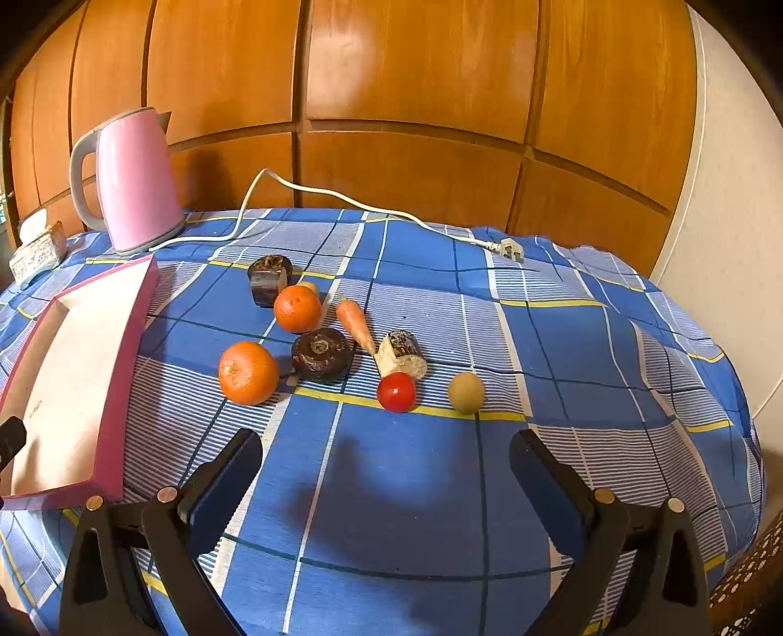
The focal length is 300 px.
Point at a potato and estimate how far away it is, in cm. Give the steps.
Position in the image: (466, 389)
Edge pixels: (466, 372), (466, 414)
Apparent span = 414 - 372 = 42 px
Actual span ~ 2.8 cm
Distance = focal length * actual span / apparent span = 300 * 2.8 / 42 = 20.0 cm
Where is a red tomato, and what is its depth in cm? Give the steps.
Position in the image: (395, 392)
Edge pixels: (396, 372), (396, 412)
Apparent span = 412 - 372 = 40 px
Actual span ~ 2.5 cm
Distance = focal length * actual span / apparent span = 300 * 2.5 / 40 = 18.8 cm
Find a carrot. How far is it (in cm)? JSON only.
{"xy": [349, 312], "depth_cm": 24.9}
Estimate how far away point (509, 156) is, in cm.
40.1
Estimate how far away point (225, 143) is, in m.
0.412
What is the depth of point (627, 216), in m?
0.419
